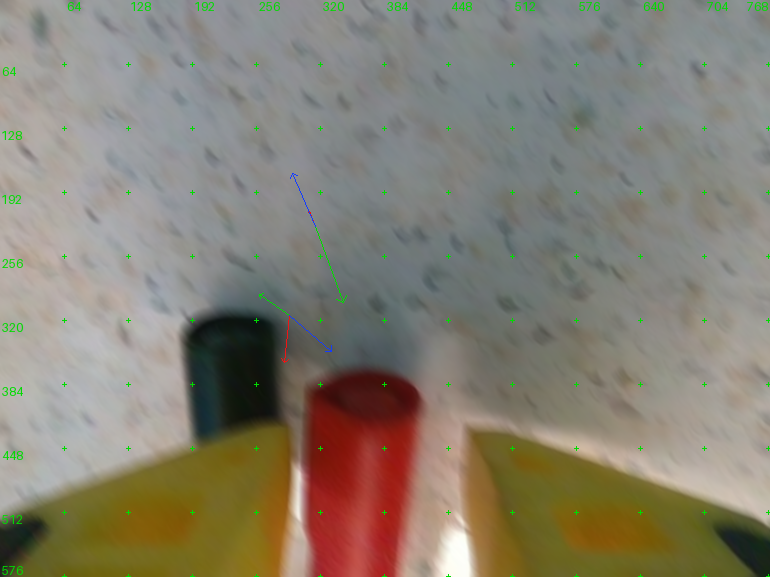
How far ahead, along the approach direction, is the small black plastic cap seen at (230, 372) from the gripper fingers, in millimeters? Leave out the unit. 9
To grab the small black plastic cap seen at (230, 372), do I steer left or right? left
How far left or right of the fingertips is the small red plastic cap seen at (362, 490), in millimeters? 2 left
